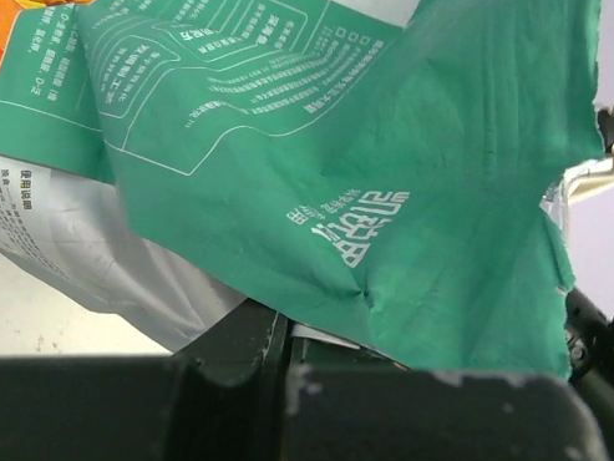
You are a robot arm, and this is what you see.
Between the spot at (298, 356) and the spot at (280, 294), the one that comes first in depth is the spot at (298, 356).
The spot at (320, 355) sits 3 inches from the camera.
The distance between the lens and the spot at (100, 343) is 16 inches.
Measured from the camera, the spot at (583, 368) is 9 inches away.
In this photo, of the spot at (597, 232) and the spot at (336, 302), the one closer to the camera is the spot at (336, 302).
